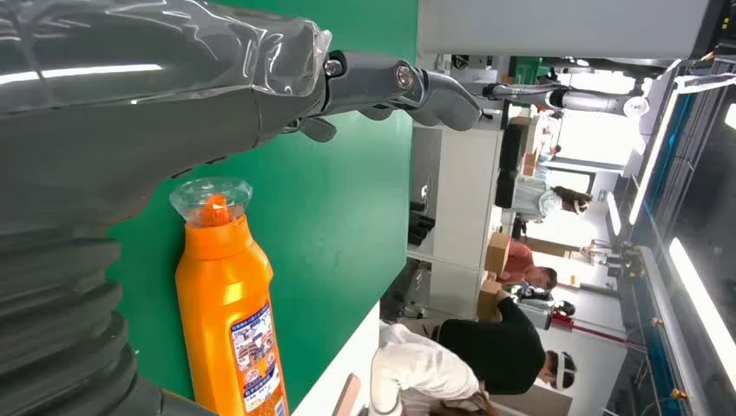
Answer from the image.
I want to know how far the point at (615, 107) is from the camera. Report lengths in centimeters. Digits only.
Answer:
148.8
